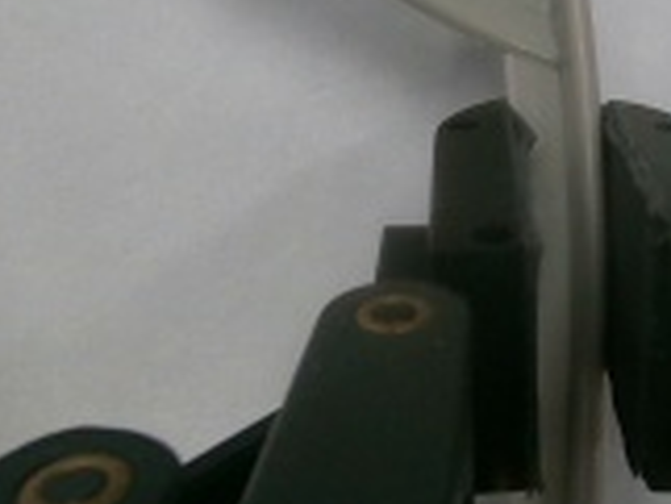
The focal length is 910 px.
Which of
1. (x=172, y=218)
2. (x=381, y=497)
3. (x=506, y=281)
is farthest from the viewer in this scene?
(x=172, y=218)

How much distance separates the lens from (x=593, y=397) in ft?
0.311

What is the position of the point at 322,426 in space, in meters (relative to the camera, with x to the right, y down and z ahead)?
(-0.001, 0.012, 0.065)

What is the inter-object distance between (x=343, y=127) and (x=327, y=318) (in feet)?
0.125

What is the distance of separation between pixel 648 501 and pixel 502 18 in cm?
5.7

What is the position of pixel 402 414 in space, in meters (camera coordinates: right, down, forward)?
(0.005, 0.012, 0.065)

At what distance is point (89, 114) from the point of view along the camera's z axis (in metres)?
0.110

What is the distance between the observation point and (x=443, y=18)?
0.098 metres

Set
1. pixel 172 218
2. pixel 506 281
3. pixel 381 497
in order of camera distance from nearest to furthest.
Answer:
pixel 381 497 → pixel 506 281 → pixel 172 218

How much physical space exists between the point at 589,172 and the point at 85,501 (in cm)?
6.1

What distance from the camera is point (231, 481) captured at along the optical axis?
7.4 centimetres

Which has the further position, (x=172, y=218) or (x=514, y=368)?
(x=172, y=218)

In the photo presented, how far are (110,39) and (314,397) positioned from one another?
0.061 metres

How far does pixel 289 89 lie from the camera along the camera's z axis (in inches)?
4.34

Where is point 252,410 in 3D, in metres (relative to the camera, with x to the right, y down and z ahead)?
(-0.009, 0.018, 0.105)

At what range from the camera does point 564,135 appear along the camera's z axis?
9.8cm

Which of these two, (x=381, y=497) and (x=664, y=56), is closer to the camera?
(x=381, y=497)

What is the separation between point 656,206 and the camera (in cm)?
8.1

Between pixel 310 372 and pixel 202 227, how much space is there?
1.63 inches

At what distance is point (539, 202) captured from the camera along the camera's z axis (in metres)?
0.099

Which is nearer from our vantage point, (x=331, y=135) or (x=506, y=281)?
(x=506, y=281)

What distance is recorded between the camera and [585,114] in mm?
98

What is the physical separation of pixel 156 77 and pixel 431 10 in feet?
0.110
